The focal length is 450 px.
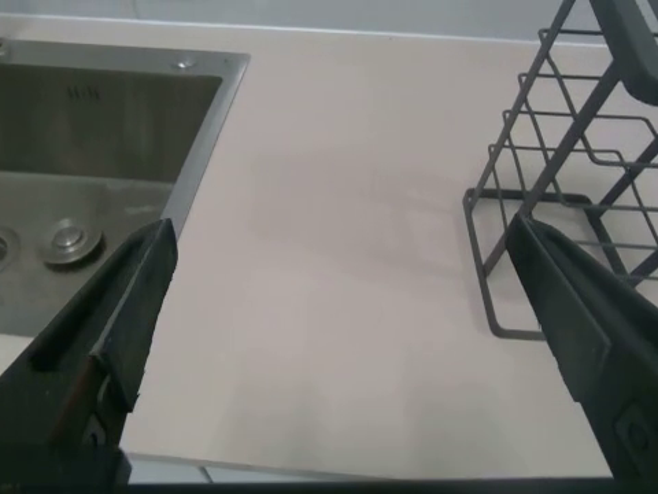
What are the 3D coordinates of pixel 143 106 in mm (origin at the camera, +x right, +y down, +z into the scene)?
(-258, -195, 610)

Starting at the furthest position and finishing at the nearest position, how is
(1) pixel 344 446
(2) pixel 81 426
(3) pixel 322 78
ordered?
(3) pixel 322 78 > (1) pixel 344 446 > (2) pixel 81 426

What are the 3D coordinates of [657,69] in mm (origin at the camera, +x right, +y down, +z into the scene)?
(144, -78, 200)

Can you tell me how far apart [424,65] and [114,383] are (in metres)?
0.639

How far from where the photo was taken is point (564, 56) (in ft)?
2.241

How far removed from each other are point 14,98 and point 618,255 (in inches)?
30.36

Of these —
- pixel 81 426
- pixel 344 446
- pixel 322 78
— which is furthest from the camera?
pixel 322 78

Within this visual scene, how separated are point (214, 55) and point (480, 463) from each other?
58.1 centimetres

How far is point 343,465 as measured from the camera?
0.286m

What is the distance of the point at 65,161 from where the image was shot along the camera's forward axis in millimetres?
678

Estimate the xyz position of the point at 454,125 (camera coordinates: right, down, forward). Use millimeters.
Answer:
(149, -144, 538)

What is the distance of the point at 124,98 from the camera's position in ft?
1.983

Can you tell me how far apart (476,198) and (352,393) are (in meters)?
0.220

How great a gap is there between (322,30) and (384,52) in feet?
0.352

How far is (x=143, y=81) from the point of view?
58.7 centimetres

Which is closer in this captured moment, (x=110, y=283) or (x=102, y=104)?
(x=110, y=283)

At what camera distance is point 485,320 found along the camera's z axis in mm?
362

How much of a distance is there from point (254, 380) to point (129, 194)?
1.567 ft

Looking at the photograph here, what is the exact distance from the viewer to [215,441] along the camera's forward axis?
0.290 m

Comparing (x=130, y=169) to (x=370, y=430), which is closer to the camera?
(x=370, y=430)

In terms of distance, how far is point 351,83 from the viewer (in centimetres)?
59.1

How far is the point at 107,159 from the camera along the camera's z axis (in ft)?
2.200

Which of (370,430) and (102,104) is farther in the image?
(102,104)
